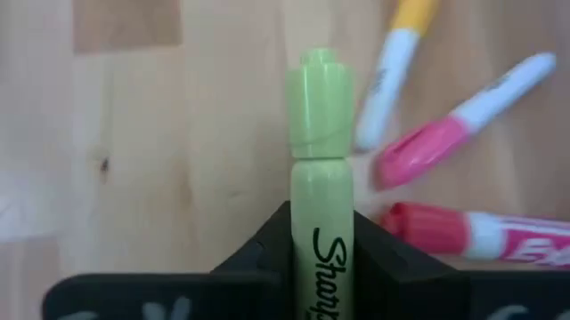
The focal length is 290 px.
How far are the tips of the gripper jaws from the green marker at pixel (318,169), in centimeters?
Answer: 3.9 centimeters away.
